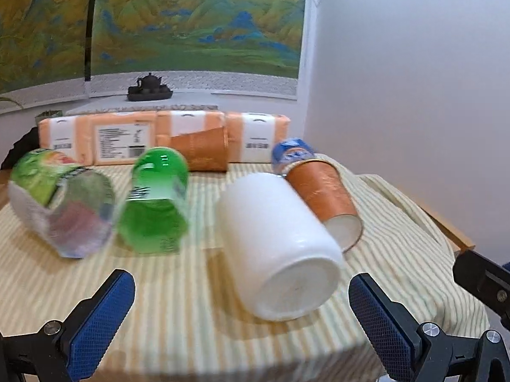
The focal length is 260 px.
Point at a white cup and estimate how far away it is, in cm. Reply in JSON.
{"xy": [277, 245], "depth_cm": 14.7}
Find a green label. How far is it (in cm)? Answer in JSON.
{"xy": [60, 199], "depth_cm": 16.5}
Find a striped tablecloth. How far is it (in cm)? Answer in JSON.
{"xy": [172, 312], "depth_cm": 16.7}
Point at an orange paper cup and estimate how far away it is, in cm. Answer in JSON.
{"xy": [326, 199], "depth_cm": 23.1}
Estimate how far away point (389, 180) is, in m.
1.032
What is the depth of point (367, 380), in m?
0.172
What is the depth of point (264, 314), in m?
0.156
